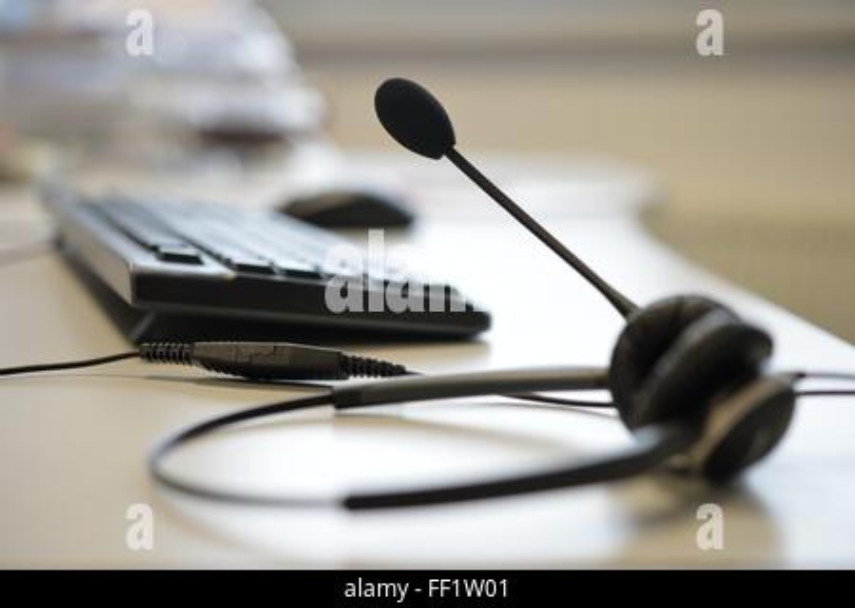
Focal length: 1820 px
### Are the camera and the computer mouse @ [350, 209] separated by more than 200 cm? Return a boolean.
false

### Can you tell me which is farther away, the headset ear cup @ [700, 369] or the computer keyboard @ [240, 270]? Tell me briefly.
I'd go with the computer keyboard.

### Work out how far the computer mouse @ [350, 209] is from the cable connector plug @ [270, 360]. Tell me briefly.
They're about 51 cm apart.

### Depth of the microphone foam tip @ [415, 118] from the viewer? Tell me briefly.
Its depth is about 66 cm.

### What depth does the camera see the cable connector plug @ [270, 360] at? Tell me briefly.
About 67 cm from the camera.

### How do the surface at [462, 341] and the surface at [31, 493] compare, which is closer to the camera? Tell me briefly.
Should be the surface at [31, 493].

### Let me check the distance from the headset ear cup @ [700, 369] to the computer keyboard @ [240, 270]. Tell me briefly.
Best guess: 24 cm.

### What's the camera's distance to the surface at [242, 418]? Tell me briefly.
About 60 cm from the camera.

